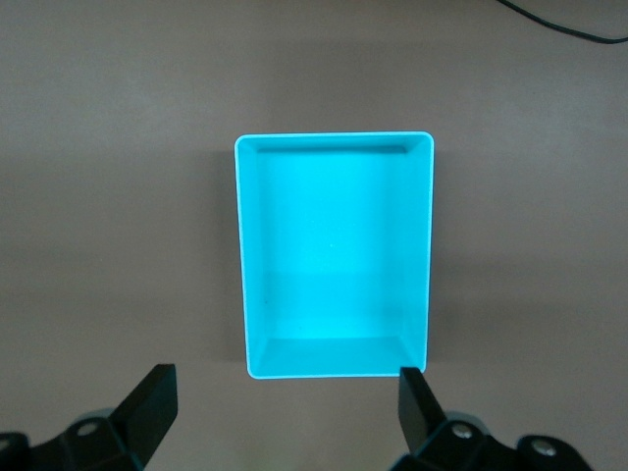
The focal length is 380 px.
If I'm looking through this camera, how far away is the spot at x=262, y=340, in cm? Around 56.1 cm.
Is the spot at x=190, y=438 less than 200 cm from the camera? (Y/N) Y
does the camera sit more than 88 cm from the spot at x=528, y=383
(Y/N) N
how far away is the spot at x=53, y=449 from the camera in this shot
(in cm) Depth: 10.2 cm.
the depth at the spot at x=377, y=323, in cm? Depth: 59.0 cm.
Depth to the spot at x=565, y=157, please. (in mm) That's 554 mm.
